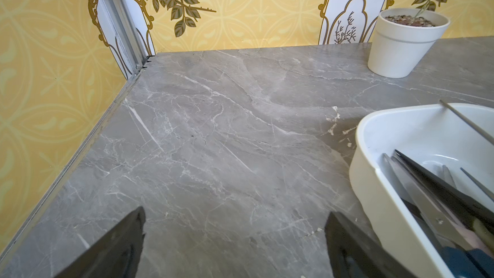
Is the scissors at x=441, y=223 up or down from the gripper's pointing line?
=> For pointing at the scissors at x=441, y=223, the required vertical shift in the tool frame is down.
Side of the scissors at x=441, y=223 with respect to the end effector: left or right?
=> With respect to the fingers, the scissors at x=441, y=223 is located on the right.
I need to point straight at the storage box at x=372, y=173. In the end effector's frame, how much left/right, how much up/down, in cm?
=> The in-plane displacement from the gripper axis to the storage box at x=372, y=173 amounts to 11.2 centimetres right and 2.1 centimetres down.
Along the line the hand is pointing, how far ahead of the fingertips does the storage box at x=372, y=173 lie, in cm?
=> The remaining forward travel before the fingers are even with the storage box at x=372, y=173 is 5.4 centimetres.
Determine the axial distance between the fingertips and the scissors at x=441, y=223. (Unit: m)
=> The approach depth from the fingertips to the scissors at x=441, y=223 is about 0.037 metres.
